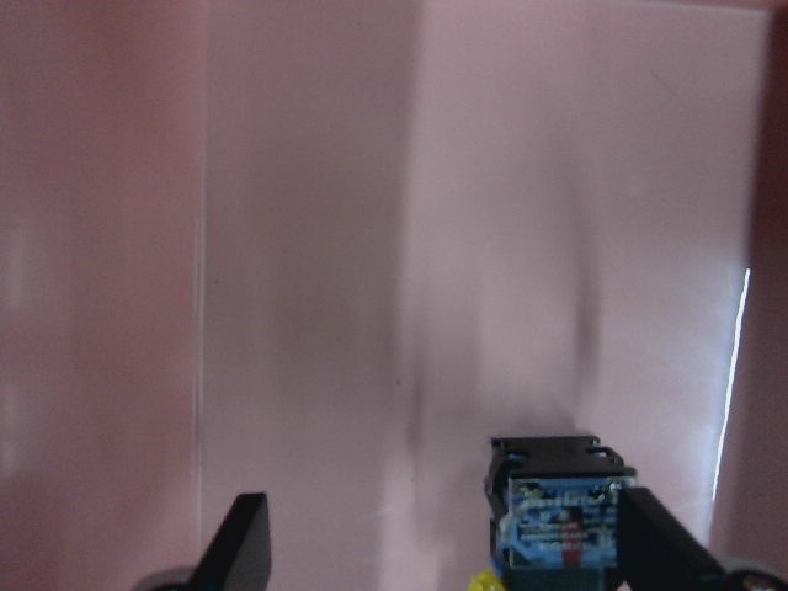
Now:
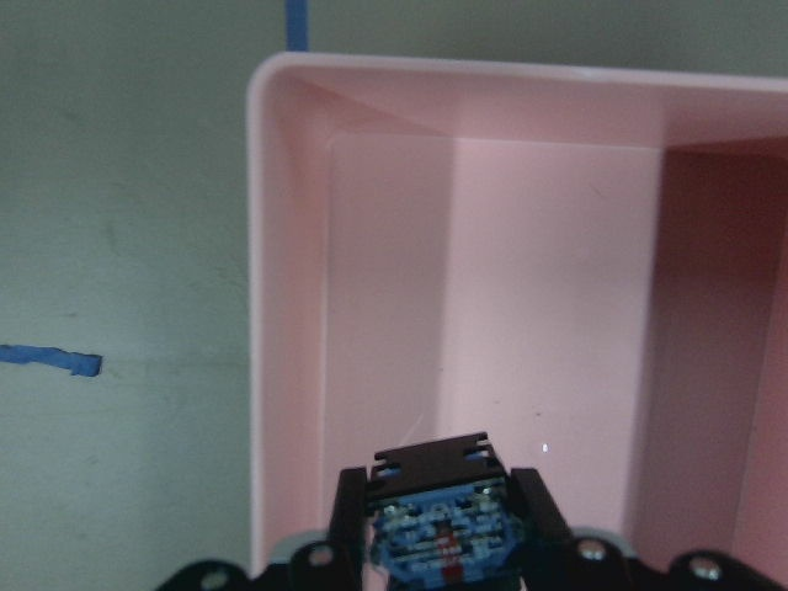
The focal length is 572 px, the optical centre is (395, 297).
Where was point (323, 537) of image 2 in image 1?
on the gripper
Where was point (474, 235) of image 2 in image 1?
[460, 153]
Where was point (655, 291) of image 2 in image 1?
[755, 247]
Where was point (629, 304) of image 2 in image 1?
[713, 270]
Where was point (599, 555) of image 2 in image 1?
on the gripper
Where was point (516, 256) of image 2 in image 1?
[529, 189]
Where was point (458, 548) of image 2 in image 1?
moved
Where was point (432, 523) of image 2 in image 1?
moved
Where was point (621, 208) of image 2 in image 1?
[701, 109]
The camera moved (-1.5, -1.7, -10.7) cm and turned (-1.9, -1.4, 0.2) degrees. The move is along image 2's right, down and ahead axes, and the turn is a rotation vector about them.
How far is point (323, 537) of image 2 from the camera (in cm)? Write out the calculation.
Same point in image 1: it moves with the camera, so can't triangulate
Depth ≈ 12.2 cm
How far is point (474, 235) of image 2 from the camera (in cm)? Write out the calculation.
Same point in image 1: (460, 153)
Lens distortion: small
Without the rotation = (460, 153) rotated by (1.9, 1.4, -0.2) degrees = (474, 132)
Disparity in y = 132 - 235 = -103 px
Pixels from centre = 132 - 297 = -165 px
Depth = (focal length × move down - pixels from centre × move ahead) / disparity = (572 × (-1.7) - (-165) × (-10.7)) / (-103) = (-972.4 - 1765.5) / (-103) = -2737.9 / (-103) = 26.6 cm
